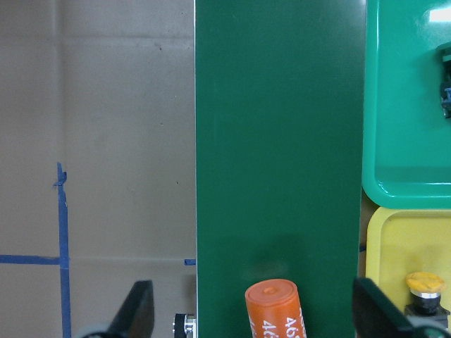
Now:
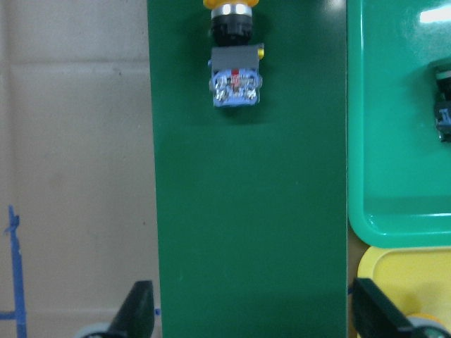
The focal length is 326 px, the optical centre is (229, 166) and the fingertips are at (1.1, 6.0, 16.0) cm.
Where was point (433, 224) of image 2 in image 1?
[436, 190]
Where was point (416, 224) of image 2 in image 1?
[422, 190]
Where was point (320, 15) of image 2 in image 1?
[345, 2]
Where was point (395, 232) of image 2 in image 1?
[402, 195]
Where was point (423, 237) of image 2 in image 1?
[427, 200]
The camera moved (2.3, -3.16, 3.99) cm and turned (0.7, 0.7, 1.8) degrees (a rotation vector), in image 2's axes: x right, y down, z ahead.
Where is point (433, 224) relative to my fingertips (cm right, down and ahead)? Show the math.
Match in image 1: (436, 190)
Lens distortion: small
Without the rotation = (436, 190) rotated by (-0.7, -0.7, -1.8) degrees = (431, 187)
Shift in y = 187 - 224 = -37 px
Pixels from centre = 187 - 166 = 21 px
Depth = (focal length * move down - pixels from centre * move ahead) / shift = (326 * (-3.16) - 21 * 3.99) / (-37) = (-1030.16 - 83.79) / (-37) = -1113.95 / (-37) = 30.1 cm
Right of the camera = (x - centre x) * depth / focal length = (433 - 229) * 30.1 / 326 = 18.8 cm
Down from the camera = (y - centre y) * depth / focal length = (224 - 166) * 30.1 / 326 = 5.4 cm
Offset = (right, down, depth) - fingertips = (18.8, 5.4, 30.1) - (1.1, 6.0, 16.0) = (17.7, -0.6, 14.1) cm
If I closed now, would that point be between the fingertips? no
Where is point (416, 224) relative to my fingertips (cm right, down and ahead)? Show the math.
Match in image 1: (422, 190)
Lens distortion: small
Without the rotation = (422, 190) rotated by (-0.7, -0.7, -1.8) degrees = (418, 188)
Shift in y = 188 - 224 = -36 px
Pixels from centre = 188 - 166 = 22 px
Depth = (focal length * move down - pixels from centre * move ahead) / shift = (326 * (-3.16) - 22 * 3.99) / (-36) = (-1030.16 - 87.78) / (-36) = -1117.94 / (-36) = 31.1 cm
Right of the camera = (x - centre x) * depth / focal length = (416 - 229) * 31.1 / 326 = 17.8 cm
Down from the camera = (y - centre y) * depth / focal length = (224 - 166) * 31.1 / 326 = 5.5 cm
Offset = (right, down, depth) - fingertips = (17.8, 5.5, 31.1) - (1.1, 6.0, 16.0) = (16.7, -0.5, 15.1) cm
If I closed now, would that point be between the fingertips? no
